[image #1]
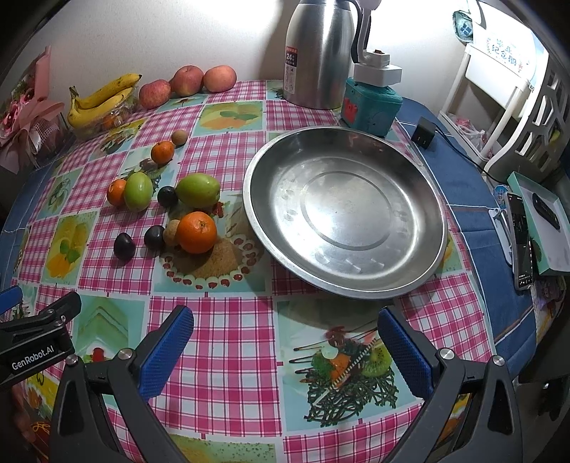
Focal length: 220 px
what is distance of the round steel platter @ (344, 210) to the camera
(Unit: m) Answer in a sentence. From the look of it, the round steel platter @ (344, 210) is 0.241 m from the camera.
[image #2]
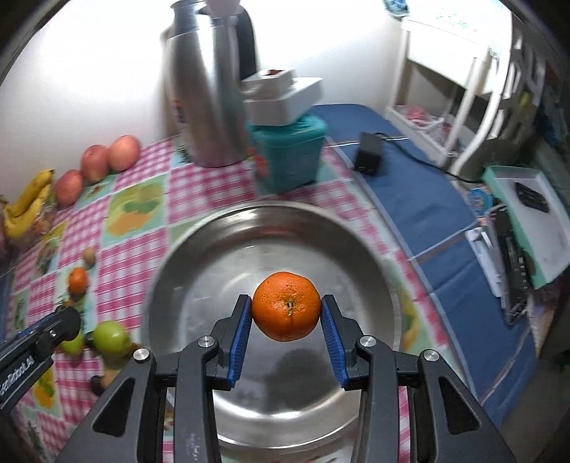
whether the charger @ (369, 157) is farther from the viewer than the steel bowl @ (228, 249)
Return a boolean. true
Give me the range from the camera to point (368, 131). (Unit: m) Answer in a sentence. In camera coordinates, point (368, 131) has a depth of 0.367 m.
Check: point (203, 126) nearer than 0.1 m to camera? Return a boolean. false
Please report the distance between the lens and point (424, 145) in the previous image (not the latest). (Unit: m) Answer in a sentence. The picture puts point (424, 145) in the previous image (not the latest) at a depth of 0.317 m.
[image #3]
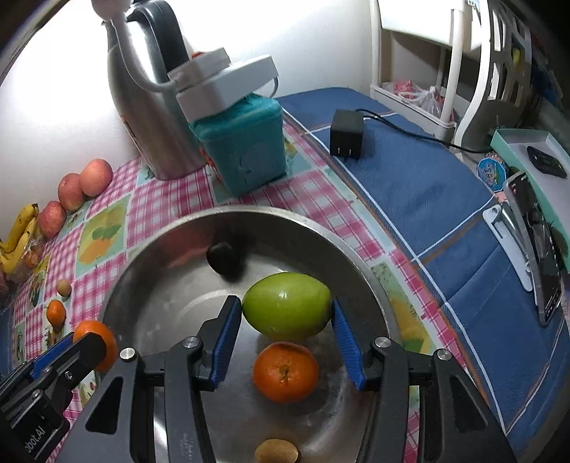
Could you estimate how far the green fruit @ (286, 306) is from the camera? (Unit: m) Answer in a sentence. The green fruit @ (286, 306) appears at a camera distance of 0.110 m.
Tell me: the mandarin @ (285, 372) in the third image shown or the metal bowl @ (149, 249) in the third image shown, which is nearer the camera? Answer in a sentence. Between the metal bowl @ (149, 249) in the third image shown and the mandarin @ (285, 372) in the third image shown, the nearer to the camera turns out to be the mandarin.
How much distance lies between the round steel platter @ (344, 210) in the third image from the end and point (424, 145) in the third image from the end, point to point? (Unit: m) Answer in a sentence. The vector from the round steel platter @ (344, 210) in the third image from the end to point (424, 145) in the third image from the end has a length of 0.256 m.
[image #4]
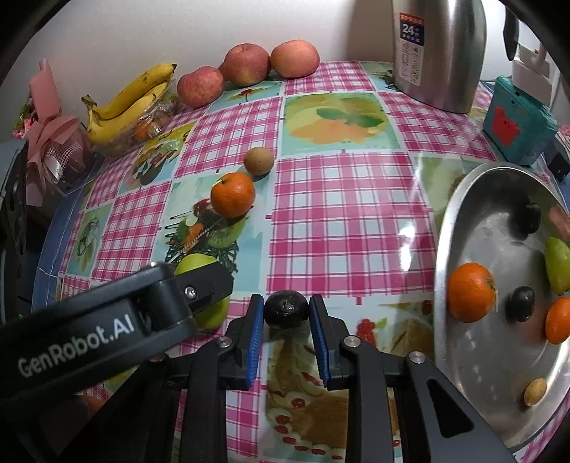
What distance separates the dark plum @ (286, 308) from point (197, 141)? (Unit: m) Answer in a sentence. The distance of the dark plum @ (286, 308) from point (197, 141) is about 0.232 m.
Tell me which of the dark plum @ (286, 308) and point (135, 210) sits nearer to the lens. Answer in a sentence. Comparing how far the dark plum @ (286, 308) and point (135, 210) are from the camera, the nearer is the dark plum @ (286, 308).
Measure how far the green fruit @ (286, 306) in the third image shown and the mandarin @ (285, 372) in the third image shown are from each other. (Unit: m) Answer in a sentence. In the real scene, the green fruit @ (286, 306) in the third image shown and the mandarin @ (285, 372) in the third image shown are separated by 0.038 m, point to point.
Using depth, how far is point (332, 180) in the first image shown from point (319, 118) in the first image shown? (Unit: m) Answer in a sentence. The straight-line distance between point (332, 180) in the first image shown and point (319, 118) in the first image shown is 0.156 m.
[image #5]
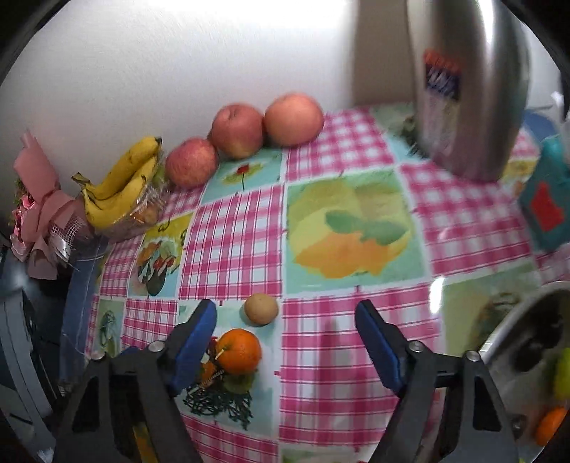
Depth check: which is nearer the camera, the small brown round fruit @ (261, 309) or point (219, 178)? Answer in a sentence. In this photo, of the small brown round fruit @ (261, 309) and point (219, 178), the one closer to the camera is the small brown round fruit @ (261, 309).
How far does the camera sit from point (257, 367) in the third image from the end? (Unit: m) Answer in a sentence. From the look of it, point (257, 367) in the third image from the end is 0.114 m from the camera.
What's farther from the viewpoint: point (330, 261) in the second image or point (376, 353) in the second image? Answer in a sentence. Between point (330, 261) in the second image and point (376, 353) in the second image, the greater distance from the camera belongs to point (330, 261) in the second image.
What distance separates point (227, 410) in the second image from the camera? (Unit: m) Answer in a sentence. The depth at point (227, 410) in the second image is 0.146 m.
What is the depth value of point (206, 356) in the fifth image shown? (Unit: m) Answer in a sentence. The picture puts point (206, 356) in the fifth image shown at a depth of 0.177 m.
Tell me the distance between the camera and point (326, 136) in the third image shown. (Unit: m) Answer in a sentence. The z-distance from the camera to point (326, 136) in the third image shown is 0.270 m.
